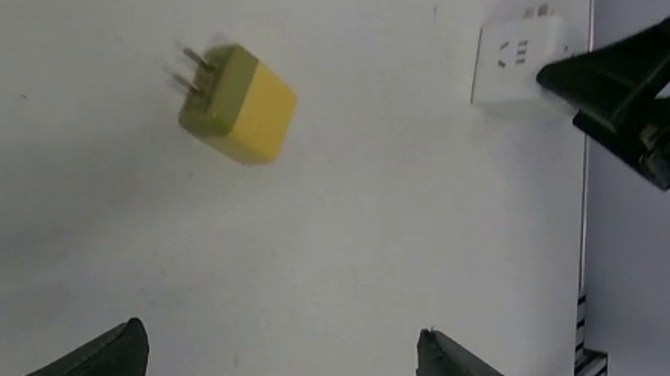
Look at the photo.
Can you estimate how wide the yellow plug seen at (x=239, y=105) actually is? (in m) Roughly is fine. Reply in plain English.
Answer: The yellow plug seen at (x=239, y=105) is approximately 0.05 m in width.
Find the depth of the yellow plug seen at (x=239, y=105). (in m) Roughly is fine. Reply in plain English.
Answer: In camera coordinates, the yellow plug seen at (x=239, y=105) has a depth of 0.27 m.
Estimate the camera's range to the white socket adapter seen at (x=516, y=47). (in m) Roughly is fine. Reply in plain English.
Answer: The white socket adapter seen at (x=516, y=47) appears at a camera distance of 0.43 m.
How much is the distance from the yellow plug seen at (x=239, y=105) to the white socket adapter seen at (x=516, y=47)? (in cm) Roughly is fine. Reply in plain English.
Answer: The straight-line distance between the yellow plug seen at (x=239, y=105) and the white socket adapter seen at (x=516, y=47) is 26 cm.
